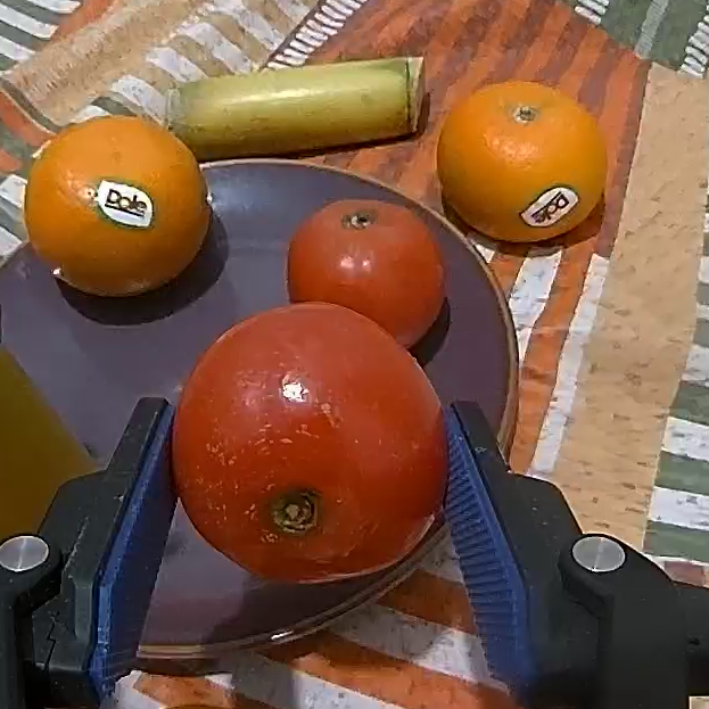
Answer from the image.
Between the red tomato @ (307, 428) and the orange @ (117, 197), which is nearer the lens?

The red tomato

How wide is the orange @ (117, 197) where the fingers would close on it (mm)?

Approximately 64 mm

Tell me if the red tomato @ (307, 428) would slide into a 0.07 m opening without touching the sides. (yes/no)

Yes

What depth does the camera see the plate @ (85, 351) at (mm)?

Approximately 238 mm

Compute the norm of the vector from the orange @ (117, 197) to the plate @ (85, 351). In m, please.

Approximately 0.058 m

